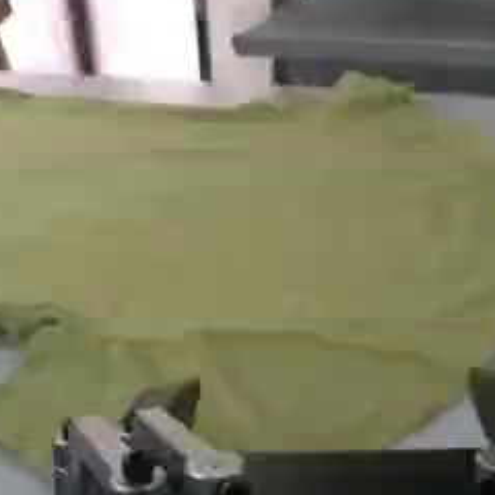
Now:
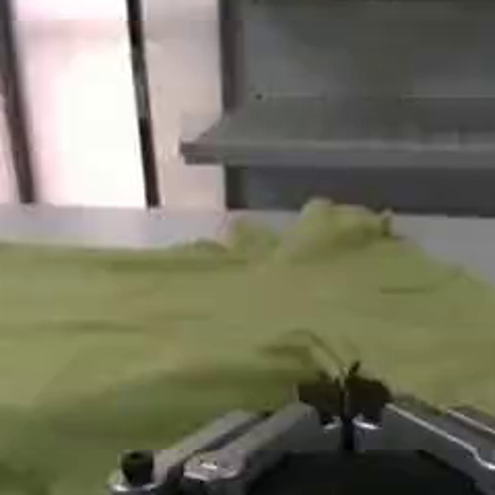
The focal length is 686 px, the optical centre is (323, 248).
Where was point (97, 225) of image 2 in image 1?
[169, 94]
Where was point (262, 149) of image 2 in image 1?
[309, 43]
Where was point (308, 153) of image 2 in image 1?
[350, 48]
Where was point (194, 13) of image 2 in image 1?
out of view
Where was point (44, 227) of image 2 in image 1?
[126, 94]
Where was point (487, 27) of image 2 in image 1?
out of view
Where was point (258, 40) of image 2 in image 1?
out of view
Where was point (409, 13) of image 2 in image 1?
out of view
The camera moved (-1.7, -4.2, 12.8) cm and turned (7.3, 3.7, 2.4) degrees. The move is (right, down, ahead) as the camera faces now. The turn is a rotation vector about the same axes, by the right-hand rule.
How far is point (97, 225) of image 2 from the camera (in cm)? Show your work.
Match in image 1: (169, 94)
Lens distortion: small
Corrected for the turn = (169, 94) rotated by (-7.3, -3.7, -2.4) degrees = (121, 189)
Shift in y = 189 - 225 = -36 px
Pixels from centre = 189 - 248 = -59 px
Depth = (focal length · move down - pixels from centre · move ahead) / shift = (686 · (-4.2) - (-59) · 12.8) / (-36) = (-2881.2 - (-755.2)) / (-36) = -2126 / (-36) = 59.1 cm
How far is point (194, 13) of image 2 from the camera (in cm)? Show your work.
Match in image 1: out of view, so can't triangulate
Depth by eye ≈ 152.8 cm
